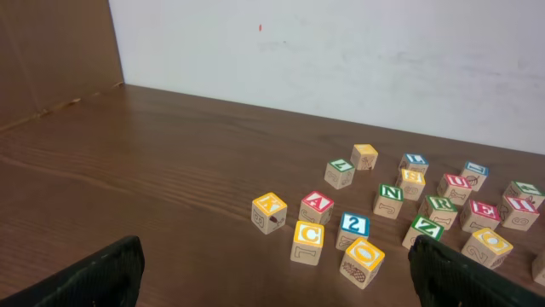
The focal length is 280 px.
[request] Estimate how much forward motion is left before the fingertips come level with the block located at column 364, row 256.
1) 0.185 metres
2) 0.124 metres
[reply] 2
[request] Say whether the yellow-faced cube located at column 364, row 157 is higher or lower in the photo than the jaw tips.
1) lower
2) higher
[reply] 2
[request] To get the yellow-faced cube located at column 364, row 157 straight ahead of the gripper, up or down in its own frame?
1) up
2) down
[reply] 2
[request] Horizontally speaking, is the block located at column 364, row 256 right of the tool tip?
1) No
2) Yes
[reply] 2
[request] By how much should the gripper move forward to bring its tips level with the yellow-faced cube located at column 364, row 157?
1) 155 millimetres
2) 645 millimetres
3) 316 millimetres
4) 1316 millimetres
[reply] 3
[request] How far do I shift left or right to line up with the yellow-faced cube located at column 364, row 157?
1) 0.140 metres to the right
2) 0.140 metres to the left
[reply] 1
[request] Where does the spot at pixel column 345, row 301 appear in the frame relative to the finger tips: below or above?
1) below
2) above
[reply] 1
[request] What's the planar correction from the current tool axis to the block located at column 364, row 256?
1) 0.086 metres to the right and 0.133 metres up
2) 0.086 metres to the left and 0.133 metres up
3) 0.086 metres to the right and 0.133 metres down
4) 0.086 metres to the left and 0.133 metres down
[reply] 3
